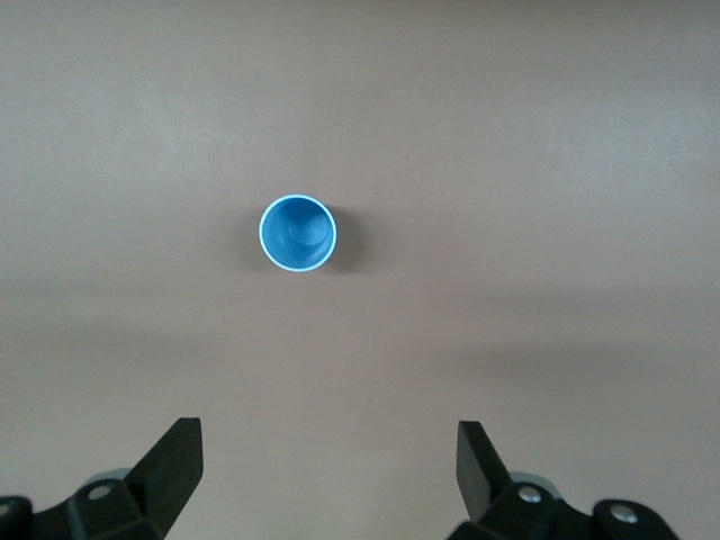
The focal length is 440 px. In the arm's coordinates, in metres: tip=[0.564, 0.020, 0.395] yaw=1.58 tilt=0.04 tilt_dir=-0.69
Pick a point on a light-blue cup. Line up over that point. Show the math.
Light-blue cup: pixel (298, 231)
Going straight down, the gripper lands at: (359, 273)
Offset right in the image ≈ -0.072 m
Offset up in the image ≈ 0.056 m
Image right, in the arm's axes = (cos(yaw), sin(yaw)) = (cos(1.58), sin(1.58)) = (-0.009, 1.000)
Image up, in the arm's axes = (-sin(yaw), cos(yaw)) = (-1.000, -0.009)
Move = offset right × image right + offset up × image up = -0.072 × (-0.009, 1.000) + 0.056 × (-1.000, -0.009) = (-0.055, -0.073) m
Target = tip + move = (0.564, 0.020) + (-0.055, -0.073) = (0.509, -0.053) m
Length of the move = √((-0.055)² + (-0.073)²) = 0.091 m
Lined up to begin with (within 0.02 m)? 0.091 ≥ 0.02, so no
